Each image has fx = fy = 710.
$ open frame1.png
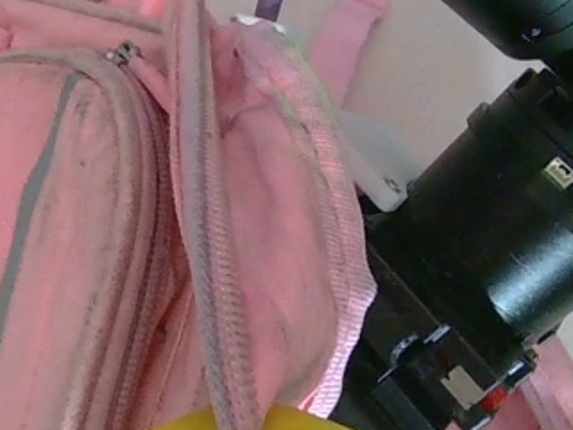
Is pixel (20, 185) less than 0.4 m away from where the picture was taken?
Yes

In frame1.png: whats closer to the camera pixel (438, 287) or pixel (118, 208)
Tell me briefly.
It looks like pixel (118, 208) is nearer.

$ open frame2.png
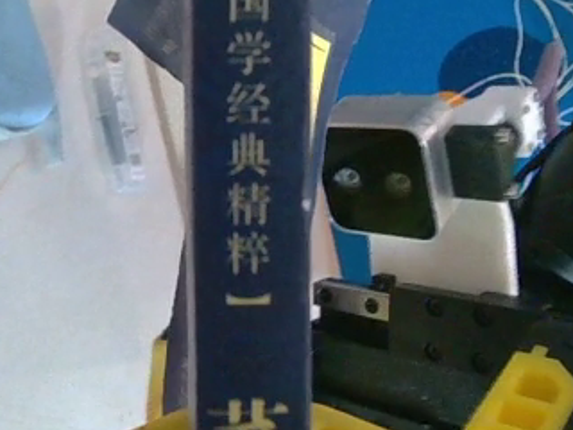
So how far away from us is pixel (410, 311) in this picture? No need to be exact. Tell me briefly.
Looks like 0.24 m.

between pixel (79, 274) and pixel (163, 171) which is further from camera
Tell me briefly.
Farther: pixel (163, 171)

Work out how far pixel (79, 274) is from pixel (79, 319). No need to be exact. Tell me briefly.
That's roughly 0.03 m.

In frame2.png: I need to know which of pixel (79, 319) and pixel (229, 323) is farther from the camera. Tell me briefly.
Probably pixel (79, 319).

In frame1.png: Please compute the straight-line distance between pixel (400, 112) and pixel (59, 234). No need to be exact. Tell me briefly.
It's about 0.26 m.

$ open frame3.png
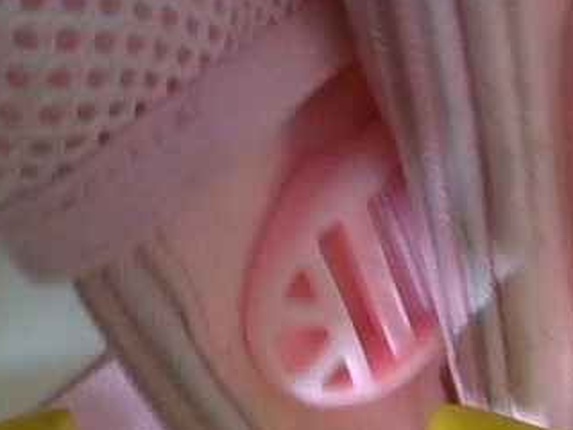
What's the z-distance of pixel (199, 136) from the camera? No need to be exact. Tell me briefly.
It's about 0.08 m away.

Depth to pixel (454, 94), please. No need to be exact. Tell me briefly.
That's 0.09 m.

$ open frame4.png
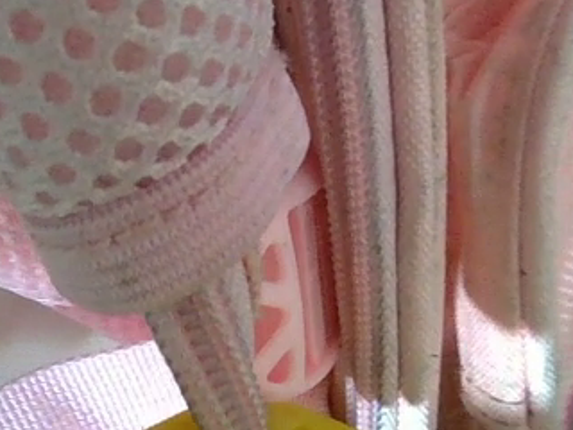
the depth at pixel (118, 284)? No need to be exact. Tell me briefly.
Its depth is about 0.06 m.

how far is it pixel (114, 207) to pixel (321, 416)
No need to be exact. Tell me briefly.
Estimated: 0.04 m.

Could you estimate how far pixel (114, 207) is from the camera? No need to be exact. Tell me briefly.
I'd say 0.06 m.

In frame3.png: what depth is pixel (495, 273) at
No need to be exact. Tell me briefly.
That's 0.10 m.

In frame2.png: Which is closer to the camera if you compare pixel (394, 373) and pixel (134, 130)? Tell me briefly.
Pixel (394, 373) is closest.

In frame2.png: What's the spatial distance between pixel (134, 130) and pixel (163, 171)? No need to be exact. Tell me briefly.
My estimate is 0.08 m.

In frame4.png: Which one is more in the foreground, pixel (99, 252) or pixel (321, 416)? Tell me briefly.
Pixel (99, 252) is closer.

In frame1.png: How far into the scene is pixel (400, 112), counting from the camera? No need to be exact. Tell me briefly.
Roughly 0.39 m.

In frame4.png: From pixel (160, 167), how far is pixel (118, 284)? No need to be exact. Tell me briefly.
Estimated: 0.01 m.

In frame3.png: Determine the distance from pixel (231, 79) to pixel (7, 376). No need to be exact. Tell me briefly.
~0.06 m

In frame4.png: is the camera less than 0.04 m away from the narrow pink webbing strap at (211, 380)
No

